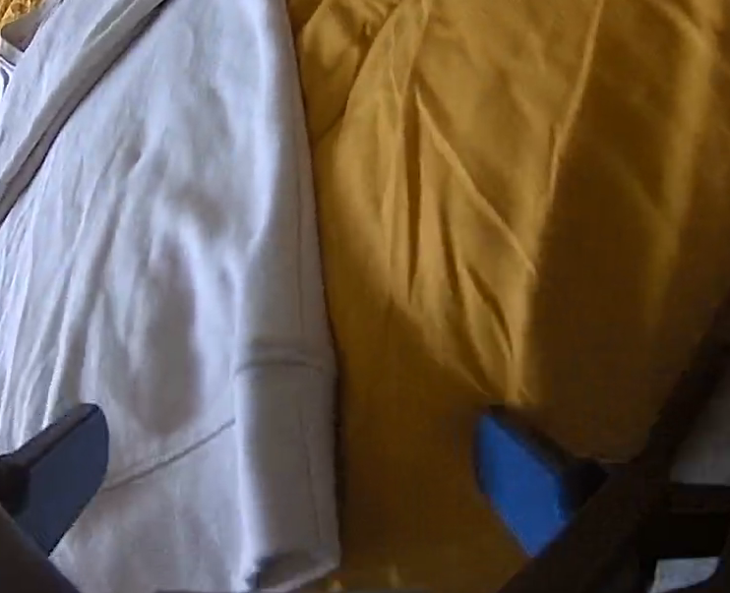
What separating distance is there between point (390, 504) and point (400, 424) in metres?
0.020

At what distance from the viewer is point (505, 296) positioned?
147 mm

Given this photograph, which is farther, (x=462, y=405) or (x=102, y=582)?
(x=102, y=582)

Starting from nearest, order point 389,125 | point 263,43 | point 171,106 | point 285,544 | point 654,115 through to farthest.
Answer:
point 654,115 < point 285,544 < point 389,125 < point 263,43 < point 171,106

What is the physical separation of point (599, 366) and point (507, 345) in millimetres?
20

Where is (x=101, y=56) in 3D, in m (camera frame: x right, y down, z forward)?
(-0.163, -0.150, 0.423)

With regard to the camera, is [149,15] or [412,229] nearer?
[412,229]

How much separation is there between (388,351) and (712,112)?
0.088 meters

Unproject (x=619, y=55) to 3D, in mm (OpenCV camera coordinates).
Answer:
(51, -46, 133)

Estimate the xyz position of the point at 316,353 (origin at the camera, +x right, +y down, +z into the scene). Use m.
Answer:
(-0.012, 0.014, 0.177)

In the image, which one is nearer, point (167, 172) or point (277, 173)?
point (277, 173)

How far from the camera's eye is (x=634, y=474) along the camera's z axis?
0.090 meters

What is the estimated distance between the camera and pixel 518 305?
144 mm

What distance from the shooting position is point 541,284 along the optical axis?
0.464 ft

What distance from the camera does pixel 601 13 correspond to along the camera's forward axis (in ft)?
0.443

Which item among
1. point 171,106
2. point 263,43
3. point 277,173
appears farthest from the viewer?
point 171,106

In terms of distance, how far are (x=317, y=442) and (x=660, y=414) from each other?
0.077 meters

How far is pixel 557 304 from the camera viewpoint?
0.142 m

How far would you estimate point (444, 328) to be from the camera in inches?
6.27

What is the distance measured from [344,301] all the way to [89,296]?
14.1 cm

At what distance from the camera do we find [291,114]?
231 mm

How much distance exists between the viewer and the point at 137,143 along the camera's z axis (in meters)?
0.318

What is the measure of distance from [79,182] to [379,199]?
24.3cm
